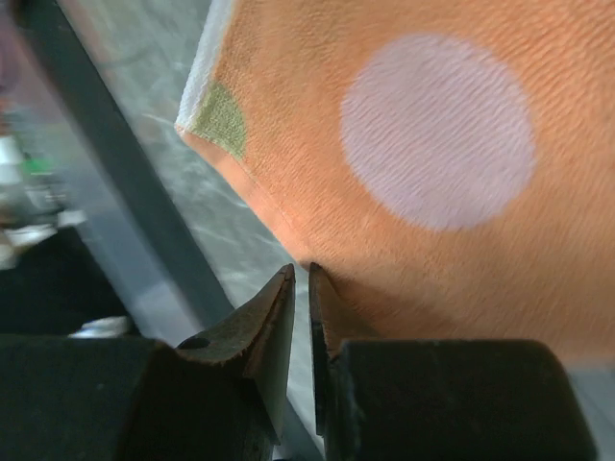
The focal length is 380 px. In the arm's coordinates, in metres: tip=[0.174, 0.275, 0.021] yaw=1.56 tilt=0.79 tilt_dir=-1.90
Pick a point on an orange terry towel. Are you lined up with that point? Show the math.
Orange terry towel: at (421, 146)
Spot straight below the gripper: (301, 275)
Gap right in the image ≈ 0.041 m
Gap up in the image ≈ 0.067 m
Image right, in the arm's axes = (cos(yaw), sin(yaw)) = (cos(1.56), sin(1.56)) = (0.011, 1.000)
Image up, in the arm's axes = (-sin(yaw), cos(yaw)) = (-1.000, 0.011)
Move = gap right · image right + gap up · image up = 0.041 · (0.011, 1.000) + 0.067 · (-1.000, 0.011) = (-0.067, 0.042) m
New position = tip + move = (0.174, 0.275) + (-0.067, 0.042) = (0.107, 0.317) m
Distance to move = √((-0.067)² + 0.042²) = 0.079 m
Lined up (within 0.02 m)? 0.079 ≥ 0.02, so no
